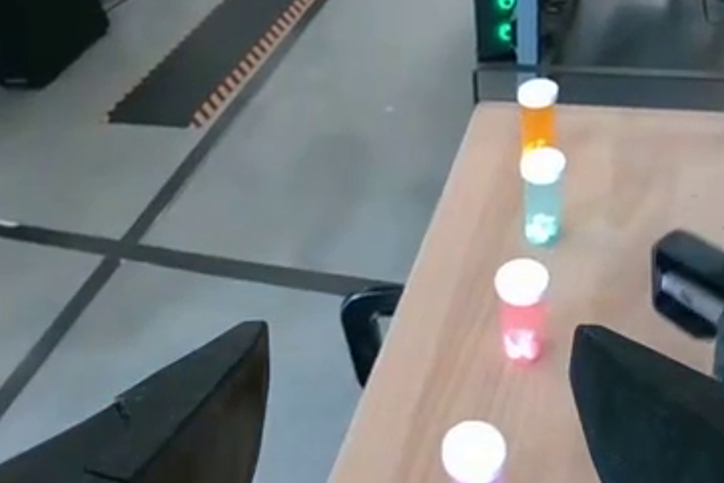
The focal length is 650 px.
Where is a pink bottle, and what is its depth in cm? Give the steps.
Position in the image: (475, 450)
Edge pixels: (451, 477), (501, 477)
Apparent span = 501 - 451 = 50 px
True span ≈ 2.0 cm
Distance from the camera = focal length * true span / apparent span = 650 * 2.0 / 50 = 26.0 cm
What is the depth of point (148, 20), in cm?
348.2
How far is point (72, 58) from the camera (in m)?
3.263
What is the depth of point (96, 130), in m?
2.731
